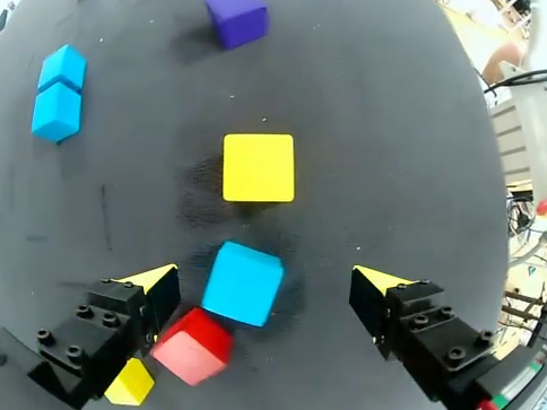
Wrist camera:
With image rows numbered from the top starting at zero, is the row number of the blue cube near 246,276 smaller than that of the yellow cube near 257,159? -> no
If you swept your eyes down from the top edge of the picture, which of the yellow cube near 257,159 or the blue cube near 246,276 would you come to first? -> the yellow cube
